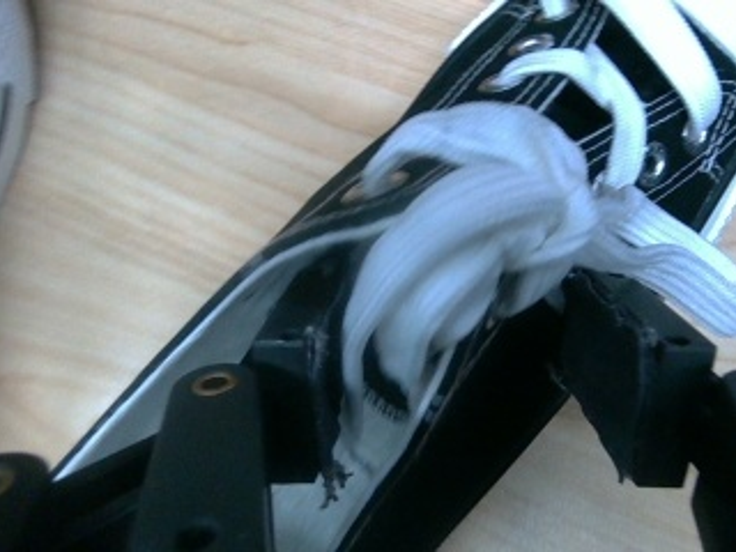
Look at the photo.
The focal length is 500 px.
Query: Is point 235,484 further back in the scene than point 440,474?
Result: no
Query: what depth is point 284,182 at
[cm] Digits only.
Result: 16.3
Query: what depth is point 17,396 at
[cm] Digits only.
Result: 15.0
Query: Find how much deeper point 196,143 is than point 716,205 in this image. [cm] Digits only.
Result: 4.5
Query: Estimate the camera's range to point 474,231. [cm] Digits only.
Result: 7.6
